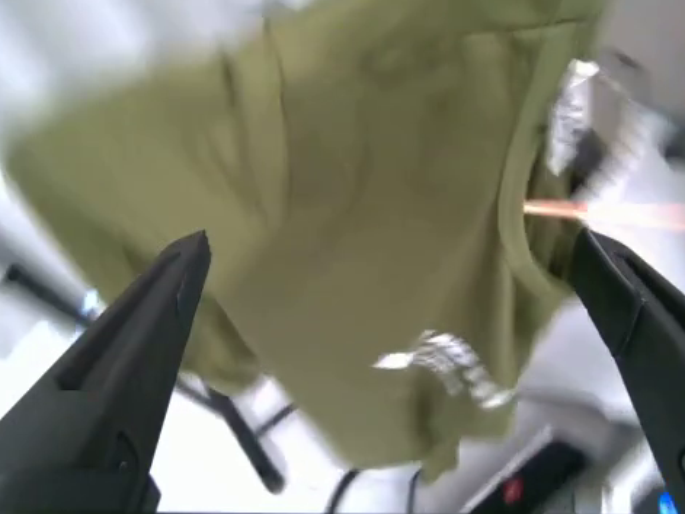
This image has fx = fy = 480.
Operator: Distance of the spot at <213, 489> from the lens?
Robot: Maybe 1.117 m.
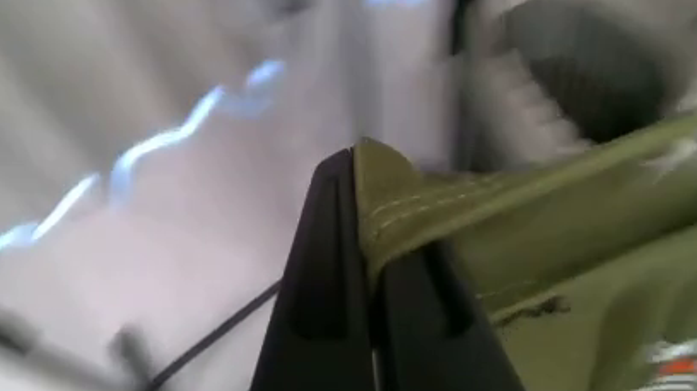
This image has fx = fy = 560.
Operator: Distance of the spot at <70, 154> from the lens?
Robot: Maybe 1.226 m.
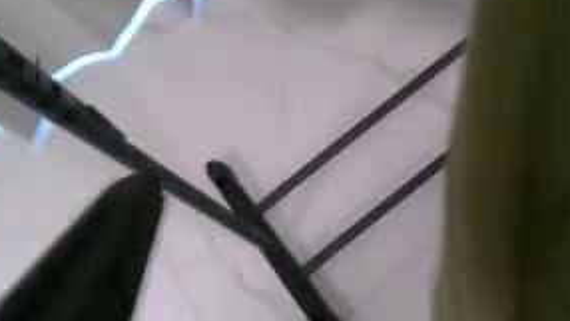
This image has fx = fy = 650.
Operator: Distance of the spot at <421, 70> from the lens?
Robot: Maybe 1.154 m.
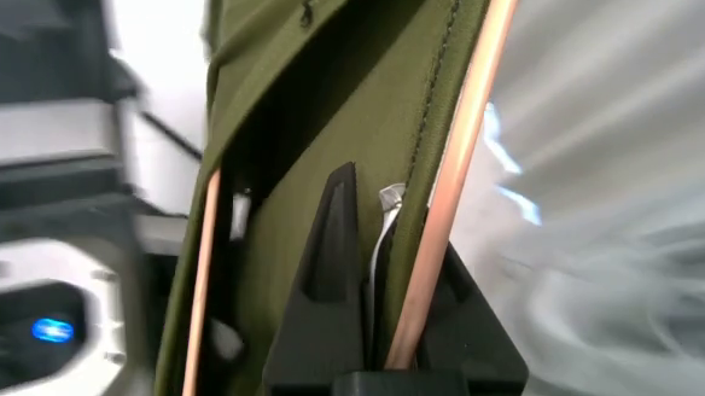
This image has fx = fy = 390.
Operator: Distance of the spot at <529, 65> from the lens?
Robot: Maybe 1.321 m.
